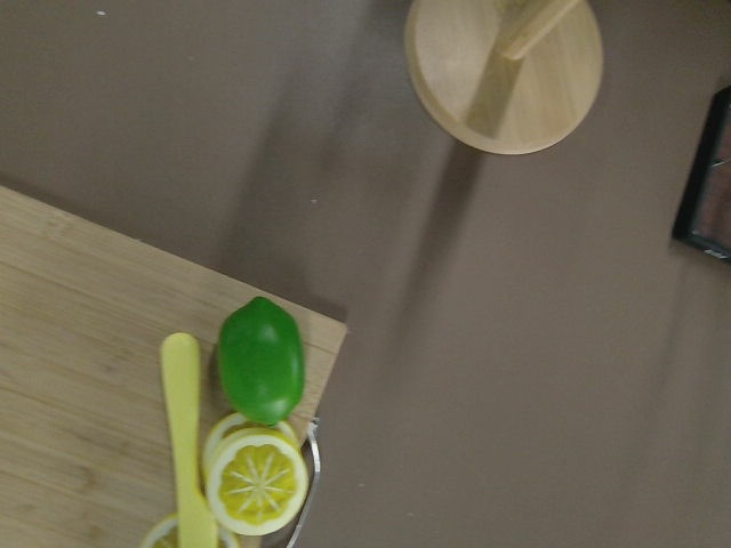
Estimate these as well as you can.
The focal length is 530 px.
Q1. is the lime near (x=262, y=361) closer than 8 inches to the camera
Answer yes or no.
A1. No.

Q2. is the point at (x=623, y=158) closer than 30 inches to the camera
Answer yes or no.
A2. Yes.

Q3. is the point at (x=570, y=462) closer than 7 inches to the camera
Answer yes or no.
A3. No.

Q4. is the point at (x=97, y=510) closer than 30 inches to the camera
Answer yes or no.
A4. Yes.

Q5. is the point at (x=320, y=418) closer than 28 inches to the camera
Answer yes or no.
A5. Yes.

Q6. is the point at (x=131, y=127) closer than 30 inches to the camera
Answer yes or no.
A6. Yes.

